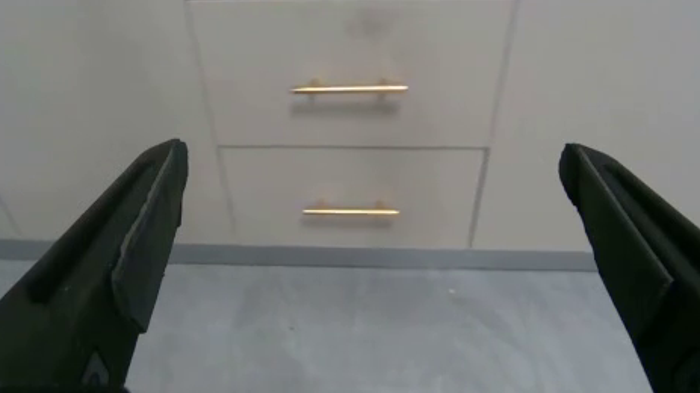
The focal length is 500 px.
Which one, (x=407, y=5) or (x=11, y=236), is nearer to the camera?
(x=407, y=5)

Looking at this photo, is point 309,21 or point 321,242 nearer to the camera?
point 309,21

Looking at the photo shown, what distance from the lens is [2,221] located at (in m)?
0.861

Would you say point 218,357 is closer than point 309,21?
No

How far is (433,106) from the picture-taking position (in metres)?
0.654

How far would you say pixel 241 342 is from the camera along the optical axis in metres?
0.834

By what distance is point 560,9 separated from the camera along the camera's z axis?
0.568 metres

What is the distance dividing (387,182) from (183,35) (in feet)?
1.139

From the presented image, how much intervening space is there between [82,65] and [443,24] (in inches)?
18.80

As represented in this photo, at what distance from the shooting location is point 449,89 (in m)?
0.639

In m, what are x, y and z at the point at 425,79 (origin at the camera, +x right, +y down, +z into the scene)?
(0.097, -0.151, 0.631)

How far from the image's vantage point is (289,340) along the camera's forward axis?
0.830m

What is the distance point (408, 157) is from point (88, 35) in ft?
1.496

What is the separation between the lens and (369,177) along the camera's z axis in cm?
73.6

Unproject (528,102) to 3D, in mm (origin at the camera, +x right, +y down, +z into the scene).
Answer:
(234, -125, 647)

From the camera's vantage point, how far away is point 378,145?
698 millimetres

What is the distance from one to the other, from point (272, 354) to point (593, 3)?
0.677 meters

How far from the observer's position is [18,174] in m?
0.785

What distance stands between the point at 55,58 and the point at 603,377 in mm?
911

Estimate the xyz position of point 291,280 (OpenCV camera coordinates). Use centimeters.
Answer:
(-10.9, 15.3, 91.7)

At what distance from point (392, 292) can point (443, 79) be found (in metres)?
0.414
